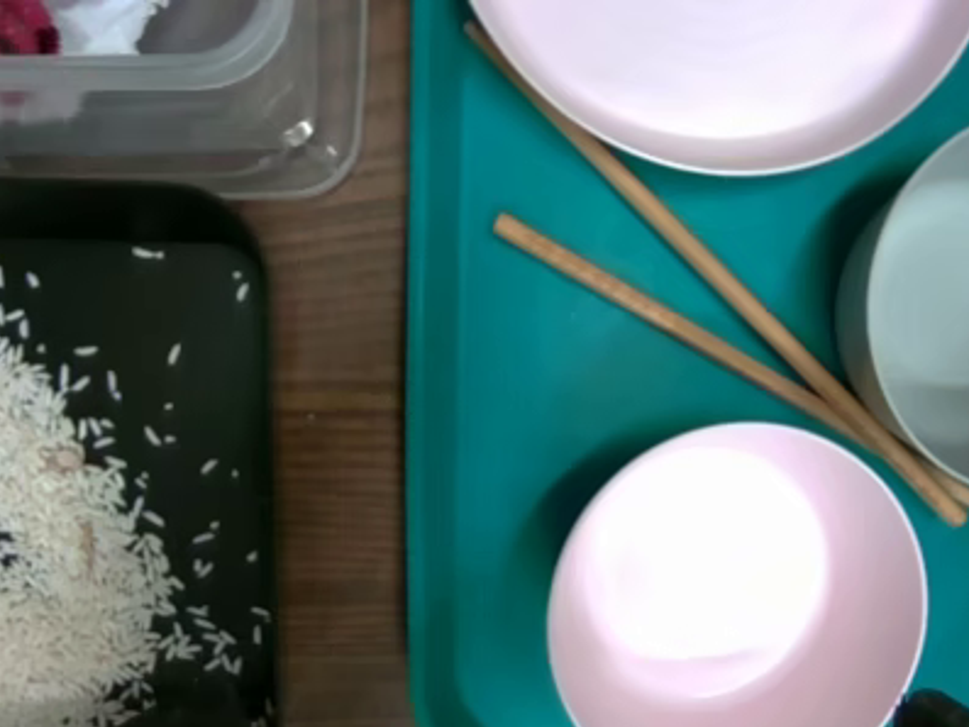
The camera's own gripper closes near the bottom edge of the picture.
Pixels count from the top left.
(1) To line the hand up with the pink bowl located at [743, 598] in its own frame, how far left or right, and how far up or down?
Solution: Right 62 millimeters, then down 104 millimeters.
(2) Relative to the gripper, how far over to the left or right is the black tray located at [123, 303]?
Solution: Left 144 millimeters.
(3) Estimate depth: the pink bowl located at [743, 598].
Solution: 286 millimeters.
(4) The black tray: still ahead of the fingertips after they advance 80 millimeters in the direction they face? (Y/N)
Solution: Y.
